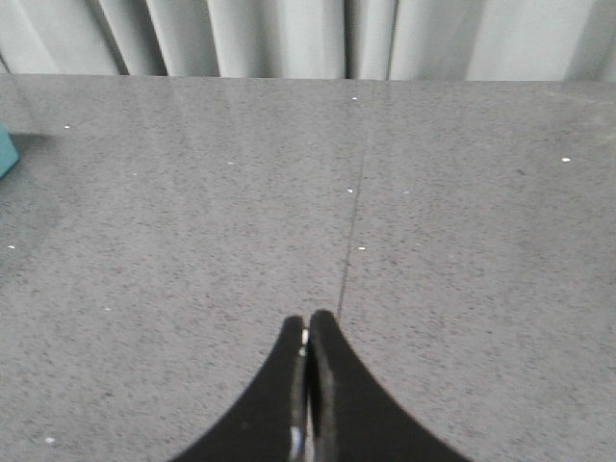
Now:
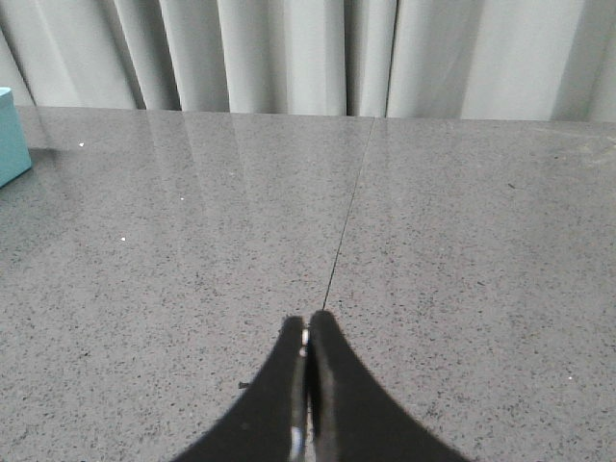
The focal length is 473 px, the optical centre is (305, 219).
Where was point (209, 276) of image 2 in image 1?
[219, 296]
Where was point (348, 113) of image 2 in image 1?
[348, 74]
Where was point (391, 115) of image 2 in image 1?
[394, 76]
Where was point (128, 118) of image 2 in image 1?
[112, 89]
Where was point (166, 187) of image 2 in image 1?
[164, 182]
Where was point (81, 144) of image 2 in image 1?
[67, 127]
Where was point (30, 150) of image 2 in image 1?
[13, 137]
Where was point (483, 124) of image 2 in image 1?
[491, 88]
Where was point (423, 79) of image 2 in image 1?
[428, 39]
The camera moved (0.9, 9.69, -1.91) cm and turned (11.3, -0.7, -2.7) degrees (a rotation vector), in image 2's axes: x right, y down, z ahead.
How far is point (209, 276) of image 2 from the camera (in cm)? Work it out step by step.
In image 1: (219, 296)
Lens distortion: small
Corrected for the turn = (219, 296) rotated by (-11.3, 0.7, 2.7) degrees = (215, 392)
Disparity in y = 392 - 276 = 116 px
Pixels from centre = 392 - 219 = 173 px
Depth = (focal length * move down - pixels from centre * move ahead) / disparity = (473 * 9.69 - 173 * (-1.91)) / 116 = (4583.37 - (-330.43)) / 116 = 4913.8 / 116 = 42.4 cm
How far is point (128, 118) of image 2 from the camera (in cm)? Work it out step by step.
In image 1: (112, 89)
Lens distortion: small
Corrected for the turn = (112, 89) rotated by (-11.3, 0.7, 2.7) degrees = (129, 177)
Disparity in y = 177 - 118 = 59 px
Pixels from centre = 177 - 219 = -42 px
Depth = (focal length * move down - pixels from centre * move ahead) / disparity = (473 * 9.69 - (-42) * (-1.91)) / 59 = (4583.37 - 80.22) / 59 = 4503.15 / 59 = 76.3 cm
